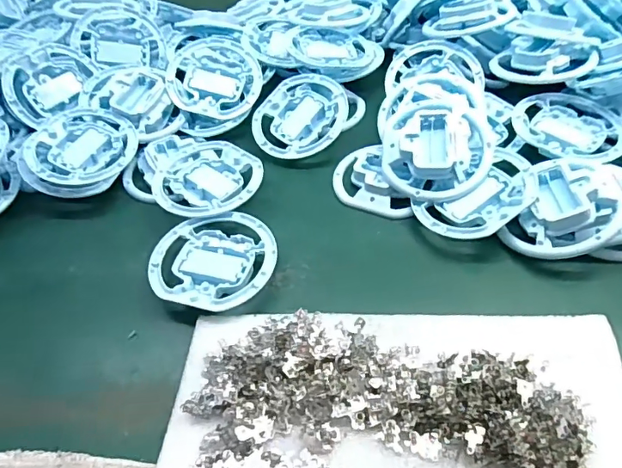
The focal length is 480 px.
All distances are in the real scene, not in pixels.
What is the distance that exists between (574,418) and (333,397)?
0.496ft

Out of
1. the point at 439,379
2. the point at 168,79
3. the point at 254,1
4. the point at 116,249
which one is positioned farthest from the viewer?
the point at 254,1

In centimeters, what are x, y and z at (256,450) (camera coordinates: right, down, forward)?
(-3.5, 13.7, 30.6)

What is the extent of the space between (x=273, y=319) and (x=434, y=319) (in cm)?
12.2

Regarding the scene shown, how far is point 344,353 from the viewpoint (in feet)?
1.102

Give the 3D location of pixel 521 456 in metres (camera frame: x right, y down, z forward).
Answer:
(0.125, 0.132, 0.286)

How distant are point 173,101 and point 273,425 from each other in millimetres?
385

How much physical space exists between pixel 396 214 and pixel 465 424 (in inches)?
8.01

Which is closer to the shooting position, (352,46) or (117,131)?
(117,131)

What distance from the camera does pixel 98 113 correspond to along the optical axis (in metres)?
0.533

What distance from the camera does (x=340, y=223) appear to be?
45.5 cm

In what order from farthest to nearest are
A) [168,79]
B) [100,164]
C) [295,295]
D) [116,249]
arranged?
[168,79]
[100,164]
[116,249]
[295,295]

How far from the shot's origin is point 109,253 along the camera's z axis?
0.449 meters

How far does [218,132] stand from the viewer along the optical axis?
0.543 m

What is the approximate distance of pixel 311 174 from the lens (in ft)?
1.639

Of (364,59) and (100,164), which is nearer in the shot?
(100,164)

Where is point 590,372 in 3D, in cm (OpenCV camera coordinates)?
(19.0, 9.4, 32.8)

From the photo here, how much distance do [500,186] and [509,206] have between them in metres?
0.024

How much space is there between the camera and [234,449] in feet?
1.000

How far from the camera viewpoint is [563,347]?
13.41 inches

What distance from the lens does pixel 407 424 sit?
0.309 m

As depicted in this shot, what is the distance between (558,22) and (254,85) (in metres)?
0.340

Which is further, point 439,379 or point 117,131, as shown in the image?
point 117,131
